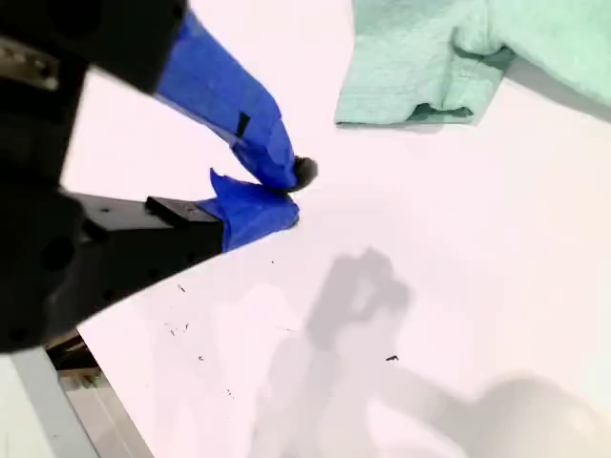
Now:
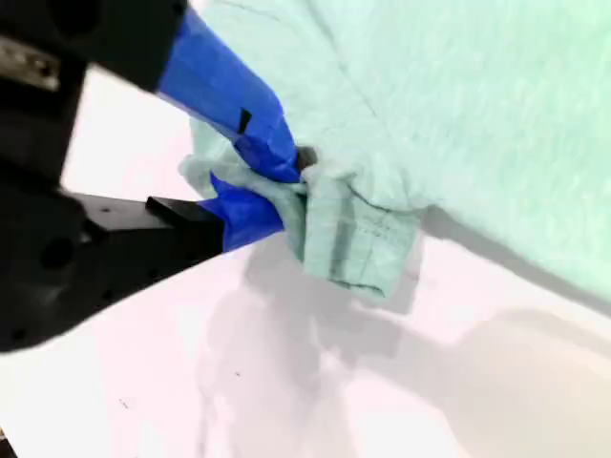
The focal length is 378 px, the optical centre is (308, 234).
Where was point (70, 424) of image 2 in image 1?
[133, 313]
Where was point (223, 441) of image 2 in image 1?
[259, 313]
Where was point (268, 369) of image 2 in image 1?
[299, 261]
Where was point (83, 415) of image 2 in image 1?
[145, 306]
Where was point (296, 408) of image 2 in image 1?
[315, 285]
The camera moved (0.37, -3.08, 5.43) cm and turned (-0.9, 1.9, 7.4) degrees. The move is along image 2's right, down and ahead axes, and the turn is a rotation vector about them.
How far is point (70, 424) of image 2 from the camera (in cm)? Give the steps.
Same point in image 1: (133, 313)
Lens distortion: small
With the camera's turn undone = (133, 313) rotated by (0.9, -1.9, -7.4) degrees = (130, 331)
Disparity in y = 331 − 424 = -93 px
Pixels from centre = 331 − 234 = 97 px
Depth = (focal length × move down − pixels from centre × move ahead) / disparity = (378 × (-3.08) − 97 × 5.43) / (-93) = (-1164.24 − 526.71) / (-93) = -1690.95 / (-93) = 18.2 cm
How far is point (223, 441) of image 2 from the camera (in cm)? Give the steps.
Same point in image 1: (259, 313)
Lens distortion: small
With the camera's turn undone = (259, 313) rotated by (0.9, -1.9, -7.4) degrees = (257, 314)
Disparity in y = 314 − 441 = -127 px
Pixels from centre = 314 − 234 = 80 px
Depth = (focal length × move down − pixels from centre × move ahead) / disparity = (378 × (-3.08) − 80 × 5.43) / (-127) = (-1164.24 − 434.4) / (-127) = -1598.64 / (-127) = 12.6 cm
